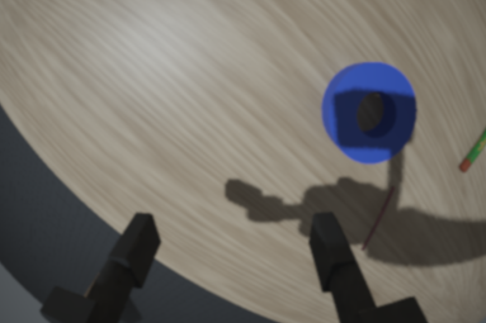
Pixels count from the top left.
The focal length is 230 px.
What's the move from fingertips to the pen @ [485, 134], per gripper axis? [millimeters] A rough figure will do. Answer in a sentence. The gripper-frame move from the fingertips to the pen @ [485, 134] is 248 millimetres to the right, 40 millimetres up and 56 millimetres forward.
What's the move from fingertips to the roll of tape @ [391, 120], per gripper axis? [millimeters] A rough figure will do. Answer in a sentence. The gripper-frame move from the fingertips to the roll of tape @ [391, 120] is 108 millimetres to the right, 43 millimetres up and 55 millimetres forward.
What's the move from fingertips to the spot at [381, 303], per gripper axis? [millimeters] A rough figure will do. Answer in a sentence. The gripper-frame move from the fingertips to the spot at [381, 303] is 200 millimetres to the right, 216 millimetres down and 57 millimetres forward.
